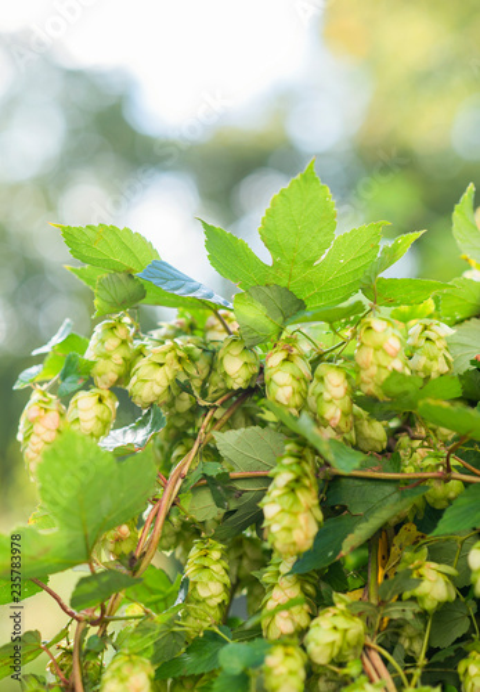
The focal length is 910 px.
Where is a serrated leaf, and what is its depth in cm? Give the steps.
Position in the image: (108, 247)
Opposite edges: (56, 226), (158, 258)
Size in the image = sqrt((158 - 56)^2 + (258 - 226)^2) = 107 px
Real size ≈ 5.5 cm
Depth = focal length * real size / size in the image = 910 * 5.5 / 107 = 46.8 cm
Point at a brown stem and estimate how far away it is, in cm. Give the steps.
Position in the image: (58, 601)
Opposite edges: (32, 579), (80, 620)
Size in the image = sqrt((80 - 32)^2 + (620 - 579)^2) = 63 px
Real size ≈ 2.7 cm
Depth = focal length * real size / size in the image = 910 * 2.7 / 63 = 39.0 cm
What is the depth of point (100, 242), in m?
0.466
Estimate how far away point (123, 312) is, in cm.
48.0
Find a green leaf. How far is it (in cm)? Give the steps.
Position in the image: (298, 229)
Opposite edges: (284, 285), (313, 162)
Size in the image = sqrt((313 - 284)^2 + (285 - 162)^2) = 126 px
Real size ≈ 5.8 cm
Depth = focal length * real size / size in the image = 910 * 5.8 / 126 = 41.9 cm
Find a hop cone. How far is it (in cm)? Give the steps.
Position in the image: (292, 503)
Opposite edges: (287, 557), (296, 444)
Size in the image = sqrt((296 - 287)^2 + (557 - 444)^2) = 113 px
Real size ≈ 4.5 cm
Depth = focal length * real size / size in the image = 910 * 4.5 / 113 = 36.2 cm
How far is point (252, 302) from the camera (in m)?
0.427
